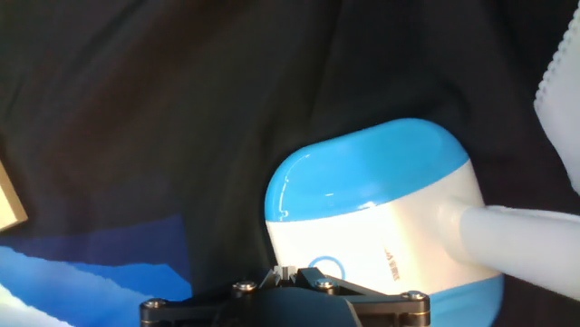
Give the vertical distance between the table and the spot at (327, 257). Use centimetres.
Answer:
It's 2.4 cm up.
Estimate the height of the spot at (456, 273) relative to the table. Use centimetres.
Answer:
Its height is 2.7 cm.
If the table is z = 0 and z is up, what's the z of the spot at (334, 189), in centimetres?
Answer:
Its height is 2.0 cm.
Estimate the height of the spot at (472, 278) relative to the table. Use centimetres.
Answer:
Its height is 2.5 cm.
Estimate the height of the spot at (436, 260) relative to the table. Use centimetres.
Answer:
Its height is 2.9 cm.
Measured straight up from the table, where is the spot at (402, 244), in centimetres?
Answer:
Its height is 2.9 cm.
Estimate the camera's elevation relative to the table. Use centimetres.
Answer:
The camera is at 29.3 cm.
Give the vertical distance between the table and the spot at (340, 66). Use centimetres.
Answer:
Its height is 0.0 cm.
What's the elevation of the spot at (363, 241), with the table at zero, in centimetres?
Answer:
Its height is 2.7 cm.
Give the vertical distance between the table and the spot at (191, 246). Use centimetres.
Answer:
It's 0.0 cm up.
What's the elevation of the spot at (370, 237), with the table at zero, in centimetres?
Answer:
Its height is 2.7 cm.
